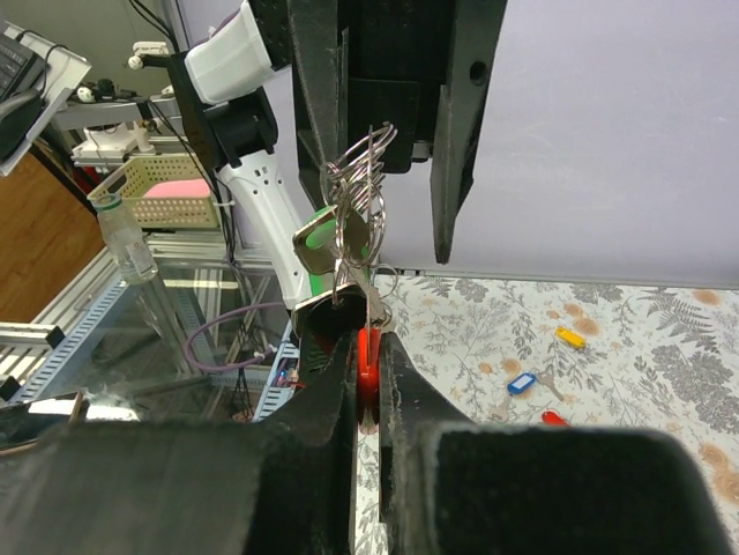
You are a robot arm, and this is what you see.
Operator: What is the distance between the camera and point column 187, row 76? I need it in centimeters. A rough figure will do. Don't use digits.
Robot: forty-six centimetres
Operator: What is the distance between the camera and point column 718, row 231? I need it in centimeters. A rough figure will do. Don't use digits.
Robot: seventy-nine centimetres
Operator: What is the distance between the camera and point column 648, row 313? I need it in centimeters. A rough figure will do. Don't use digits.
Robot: seventy-five centimetres
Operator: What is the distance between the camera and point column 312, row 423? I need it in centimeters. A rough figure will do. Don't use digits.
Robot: seven centimetres
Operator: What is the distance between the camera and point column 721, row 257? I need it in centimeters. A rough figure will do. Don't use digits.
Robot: eighty-two centimetres
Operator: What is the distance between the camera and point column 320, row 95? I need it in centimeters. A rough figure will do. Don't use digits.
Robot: eighteen centimetres
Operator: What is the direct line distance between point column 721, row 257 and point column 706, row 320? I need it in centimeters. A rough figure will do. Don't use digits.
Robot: seventeen centimetres
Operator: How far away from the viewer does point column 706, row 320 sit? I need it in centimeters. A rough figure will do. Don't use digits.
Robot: seventy-three centimetres
